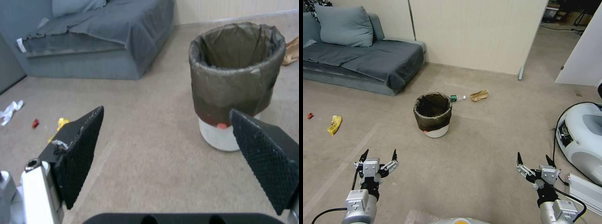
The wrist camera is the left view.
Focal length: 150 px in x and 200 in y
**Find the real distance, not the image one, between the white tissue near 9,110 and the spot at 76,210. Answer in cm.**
106.8cm

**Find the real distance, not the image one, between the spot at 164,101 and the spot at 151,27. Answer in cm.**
40.6cm

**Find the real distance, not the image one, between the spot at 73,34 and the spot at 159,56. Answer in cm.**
60.2cm

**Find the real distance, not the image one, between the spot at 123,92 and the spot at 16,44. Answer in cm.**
127.0cm

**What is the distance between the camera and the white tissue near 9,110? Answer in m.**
1.169m

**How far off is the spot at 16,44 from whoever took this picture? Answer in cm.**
144.8cm

